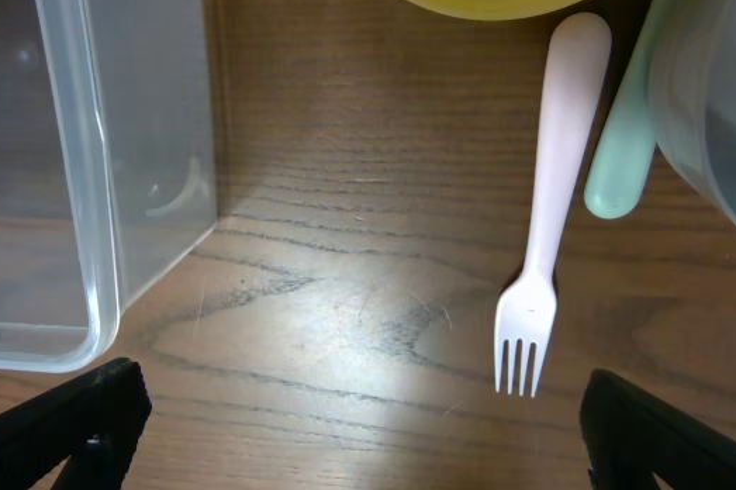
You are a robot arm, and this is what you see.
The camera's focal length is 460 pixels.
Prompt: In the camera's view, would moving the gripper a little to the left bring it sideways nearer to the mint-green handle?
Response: no

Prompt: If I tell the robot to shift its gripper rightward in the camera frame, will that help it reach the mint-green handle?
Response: yes

